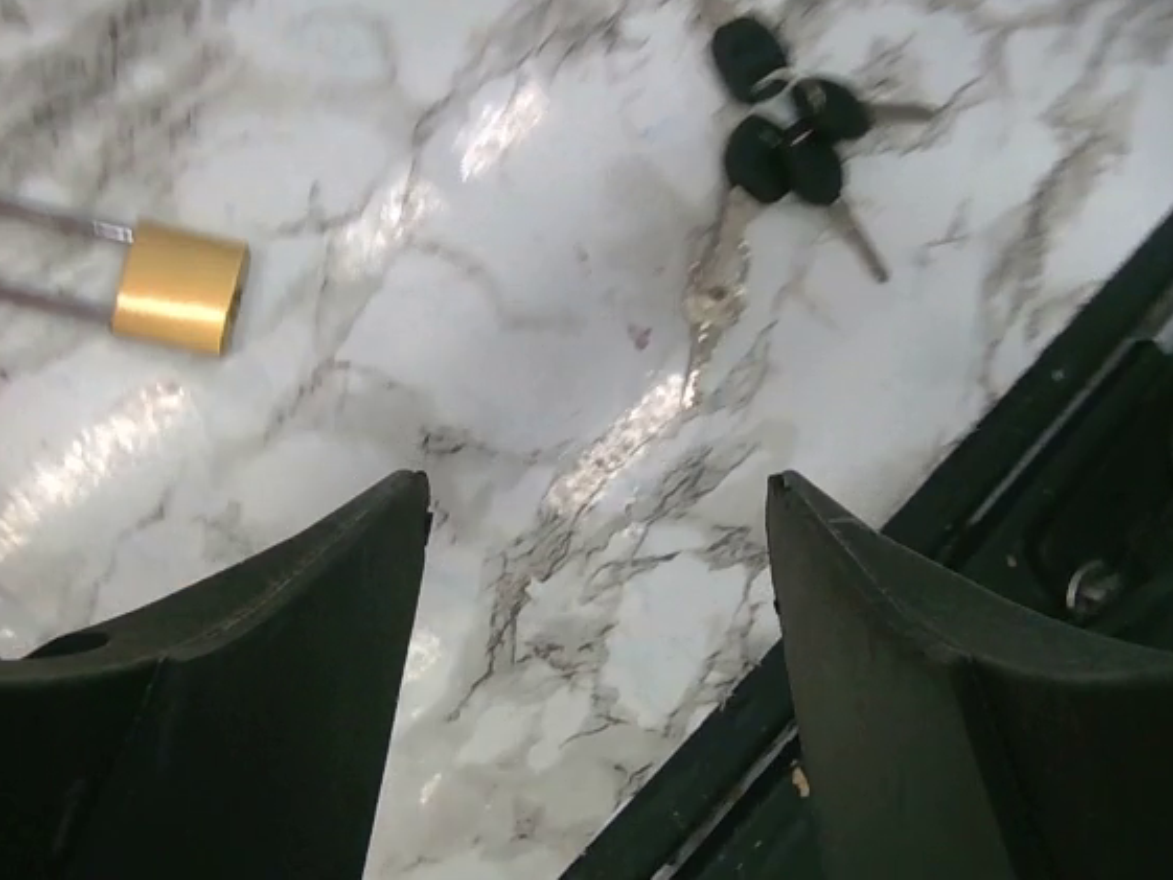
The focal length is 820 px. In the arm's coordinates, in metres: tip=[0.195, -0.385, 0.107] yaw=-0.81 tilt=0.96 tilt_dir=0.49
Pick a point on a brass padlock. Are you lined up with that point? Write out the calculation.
Brass padlock: pixel (180, 285)
Going straight down, the gripper lands at: (488, 463)
Gap right in the image ≈ -0.079 m
Gap up in the image ≈ 0.046 m
Image right, in the arm's axes = (cos(yaw), sin(yaw)) = (cos(-0.81), sin(-0.81)) = (0.689, -0.724)
Image up, in the arm's axes = (-sin(yaw), cos(yaw)) = (0.724, 0.689)
Move = gap right · image right + gap up · image up = -0.079 · (0.689, -0.724) + 0.046 · (0.724, 0.689) = (-0.021, 0.089) m
Target = tip + move = (0.195, -0.385) + (-0.021, 0.089) = (0.174, -0.296) m
Distance to move = √((-0.021)² + 0.089²) = 0.091 m
Lined up (within 0.02 m)? 0.091 ≥ 0.02, so no
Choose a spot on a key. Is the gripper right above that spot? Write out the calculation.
Key: pixel (753, 157)
Going straight down, the gripper lands at: (488, 463)
Gap right in the image ≈ 0.085 m
Gap up in the image ≈ 0.098 m
Image right, in the arm's axes = (cos(yaw), sin(yaw)) = (cos(-0.81), sin(-0.81)) = (0.689, -0.724)
Image up, in the arm's axes = (-sin(yaw), cos(yaw)) = (0.724, 0.689)
Move = gap right · image right + gap up · image up = 0.085 · (0.689, -0.724) + 0.098 · (0.724, 0.689) = (0.130, 0.006) m
Target = tip + move = (0.195, -0.385) + (0.130, 0.006) = (0.325, -0.379) m
Distance to move = √(0.130² + 0.006²) = 0.130 m
Lined up (within 0.02 m)? 0.130 ≥ 0.02, so no
